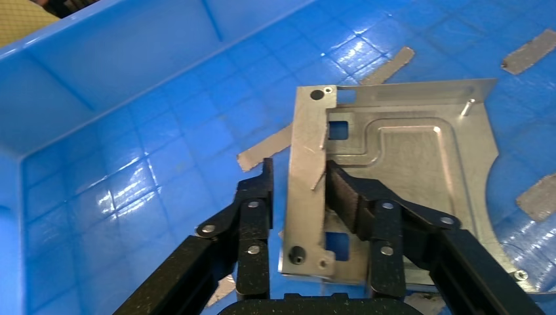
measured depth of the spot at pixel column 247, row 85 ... 25.7 centimetres
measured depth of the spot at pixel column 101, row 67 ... 24.4 centimetres
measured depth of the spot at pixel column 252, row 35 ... 28.7 centimetres
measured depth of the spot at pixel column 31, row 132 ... 25.8 centimetres
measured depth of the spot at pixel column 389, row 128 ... 19.6 centimetres
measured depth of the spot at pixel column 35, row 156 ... 27.0 centimetres
